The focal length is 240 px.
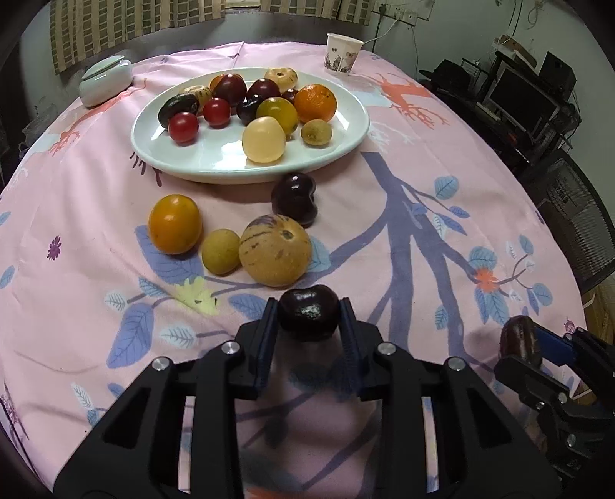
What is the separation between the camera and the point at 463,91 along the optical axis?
81.4cm

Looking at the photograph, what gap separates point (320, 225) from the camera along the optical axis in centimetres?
17.2

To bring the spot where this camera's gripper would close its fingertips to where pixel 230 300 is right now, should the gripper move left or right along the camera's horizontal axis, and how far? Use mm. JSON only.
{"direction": "left", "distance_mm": 46}

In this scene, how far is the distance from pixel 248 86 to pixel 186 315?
302 mm

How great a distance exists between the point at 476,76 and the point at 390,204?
143.9 centimetres

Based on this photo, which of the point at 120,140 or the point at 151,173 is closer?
the point at 151,173

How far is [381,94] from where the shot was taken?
0.327 metres

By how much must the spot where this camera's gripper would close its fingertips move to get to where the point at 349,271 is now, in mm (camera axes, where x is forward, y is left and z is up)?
(25, -28, 16)

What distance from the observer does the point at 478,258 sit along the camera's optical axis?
0.172 m

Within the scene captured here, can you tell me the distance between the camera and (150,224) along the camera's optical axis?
126mm

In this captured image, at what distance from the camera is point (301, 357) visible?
0.120 meters

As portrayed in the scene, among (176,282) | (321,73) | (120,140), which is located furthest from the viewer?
(321,73)

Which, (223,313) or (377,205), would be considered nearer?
(223,313)

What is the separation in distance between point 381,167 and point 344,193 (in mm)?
62

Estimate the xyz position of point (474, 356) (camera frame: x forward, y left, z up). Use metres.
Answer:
(0.125, -0.121, -0.082)

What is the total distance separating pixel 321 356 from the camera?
0.400 ft

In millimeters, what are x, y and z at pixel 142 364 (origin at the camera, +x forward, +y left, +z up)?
(100, 96, -71)

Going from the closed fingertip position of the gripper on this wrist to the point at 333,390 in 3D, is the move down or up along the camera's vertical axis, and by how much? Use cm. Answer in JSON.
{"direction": "down", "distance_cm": 4.6}

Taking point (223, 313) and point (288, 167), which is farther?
point (288, 167)

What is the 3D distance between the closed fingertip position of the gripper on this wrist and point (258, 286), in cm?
3.3

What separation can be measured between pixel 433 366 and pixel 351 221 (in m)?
0.126

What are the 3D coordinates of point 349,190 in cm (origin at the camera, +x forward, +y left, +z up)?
(19.7, -3.6, 4.5)

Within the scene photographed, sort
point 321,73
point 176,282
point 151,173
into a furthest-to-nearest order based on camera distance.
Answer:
point 321,73 > point 151,173 > point 176,282

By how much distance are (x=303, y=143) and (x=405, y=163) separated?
110 mm

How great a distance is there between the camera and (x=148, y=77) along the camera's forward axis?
322mm

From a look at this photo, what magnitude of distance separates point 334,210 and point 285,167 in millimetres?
52

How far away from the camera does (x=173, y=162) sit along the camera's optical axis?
0.179 metres
